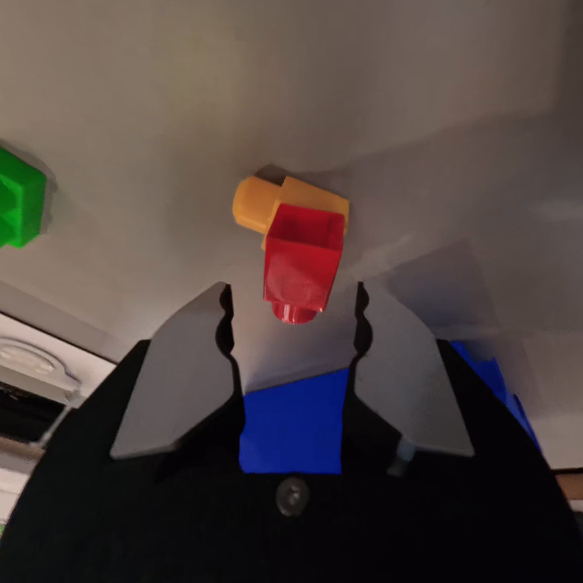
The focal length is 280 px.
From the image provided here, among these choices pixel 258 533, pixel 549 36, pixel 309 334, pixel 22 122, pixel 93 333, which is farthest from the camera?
pixel 93 333

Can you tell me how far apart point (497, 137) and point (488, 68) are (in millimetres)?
28

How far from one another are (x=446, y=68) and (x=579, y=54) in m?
0.047

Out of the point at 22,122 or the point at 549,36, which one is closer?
the point at 549,36

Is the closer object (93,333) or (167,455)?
(167,455)

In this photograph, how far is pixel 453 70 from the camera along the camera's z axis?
0.383ft

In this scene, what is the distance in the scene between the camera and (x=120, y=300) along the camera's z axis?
26.1cm

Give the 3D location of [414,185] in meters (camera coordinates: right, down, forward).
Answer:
(0.066, -0.056, 0.150)

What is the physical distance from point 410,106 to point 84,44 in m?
0.149

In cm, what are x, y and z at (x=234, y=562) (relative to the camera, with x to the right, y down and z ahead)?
(-0.9, 4.1, 4.0)

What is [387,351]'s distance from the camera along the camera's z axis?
0.084 meters

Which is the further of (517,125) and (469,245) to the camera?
(469,245)

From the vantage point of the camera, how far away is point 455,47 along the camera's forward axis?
0.112 meters

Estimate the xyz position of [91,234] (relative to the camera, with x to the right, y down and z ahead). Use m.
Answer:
(-0.147, -0.041, 0.210)

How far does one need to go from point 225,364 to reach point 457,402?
0.063 meters

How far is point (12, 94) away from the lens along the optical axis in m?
0.152

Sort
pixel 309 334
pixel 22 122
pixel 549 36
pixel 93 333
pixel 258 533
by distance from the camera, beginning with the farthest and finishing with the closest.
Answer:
pixel 93 333
pixel 309 334
pixel 22 122
pixel 549 36
pixel 258 533

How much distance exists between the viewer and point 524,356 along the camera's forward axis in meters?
0.227

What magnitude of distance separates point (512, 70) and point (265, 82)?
0.333 ft

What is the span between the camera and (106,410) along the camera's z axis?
0.222 feet

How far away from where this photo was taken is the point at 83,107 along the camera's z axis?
0.151 meters

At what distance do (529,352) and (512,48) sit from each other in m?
0.215

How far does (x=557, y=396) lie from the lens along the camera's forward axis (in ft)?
0.847
